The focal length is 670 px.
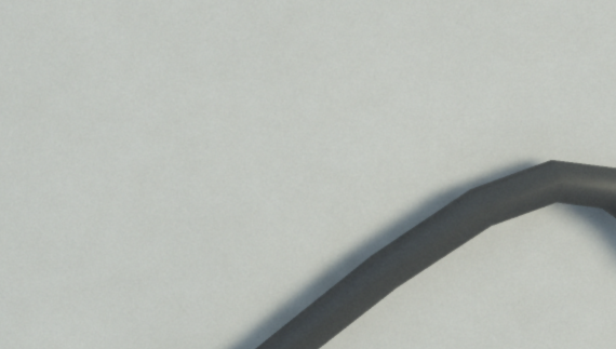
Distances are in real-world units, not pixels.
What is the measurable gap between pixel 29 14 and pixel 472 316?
0.089 metres

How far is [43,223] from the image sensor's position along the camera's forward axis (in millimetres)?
112

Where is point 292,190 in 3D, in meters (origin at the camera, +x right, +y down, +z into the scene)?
(-0.003, 0.003, 0.111)

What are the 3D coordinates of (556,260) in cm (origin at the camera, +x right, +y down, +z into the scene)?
(4.3, 1.5, 11.6)

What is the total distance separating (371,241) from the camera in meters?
0.114

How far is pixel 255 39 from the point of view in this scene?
10.5cm

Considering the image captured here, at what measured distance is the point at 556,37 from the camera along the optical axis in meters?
0.106

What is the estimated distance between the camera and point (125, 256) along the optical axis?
11.4 centimetres

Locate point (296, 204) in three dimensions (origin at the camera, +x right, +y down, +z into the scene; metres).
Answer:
(-0.002, 0.005, 0.112)

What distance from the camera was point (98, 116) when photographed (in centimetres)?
10.7

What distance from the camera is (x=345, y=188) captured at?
112mm

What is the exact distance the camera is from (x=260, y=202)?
4.40 inches

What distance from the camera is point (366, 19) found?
104mm
